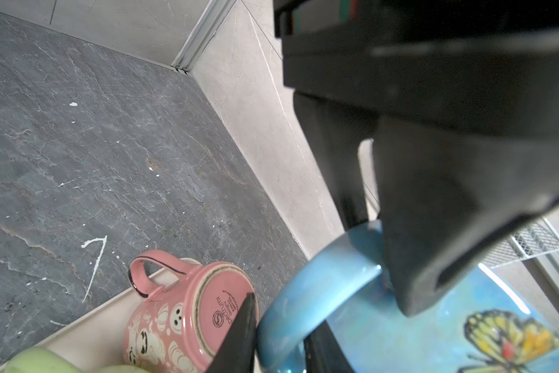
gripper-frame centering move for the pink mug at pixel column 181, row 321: 7.9 centimetres to the left, 7.0 centimetres down
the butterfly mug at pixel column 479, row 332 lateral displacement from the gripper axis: 7.1 centimetres to the right
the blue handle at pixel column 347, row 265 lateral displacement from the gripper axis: 1.9 centimetres to the right
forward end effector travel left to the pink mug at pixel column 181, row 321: 3.8 centimetres
